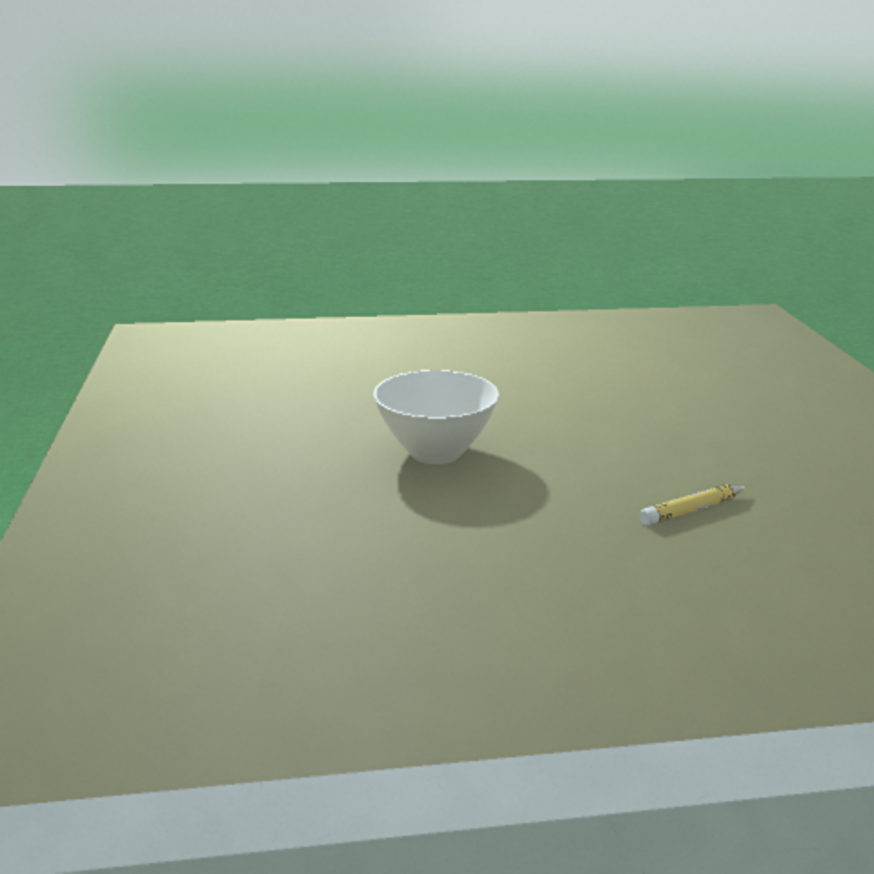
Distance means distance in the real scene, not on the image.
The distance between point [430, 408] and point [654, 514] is 23.6 cm.
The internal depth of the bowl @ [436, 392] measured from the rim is 4.9 cm.
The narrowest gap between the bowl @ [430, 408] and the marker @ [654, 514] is 15.0 cm.
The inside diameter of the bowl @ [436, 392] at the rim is 10.2 cm.
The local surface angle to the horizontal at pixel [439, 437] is 63°.
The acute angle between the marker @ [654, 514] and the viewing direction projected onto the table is 61°.
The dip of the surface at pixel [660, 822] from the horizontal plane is 90°.
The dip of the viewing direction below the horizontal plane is 25°.
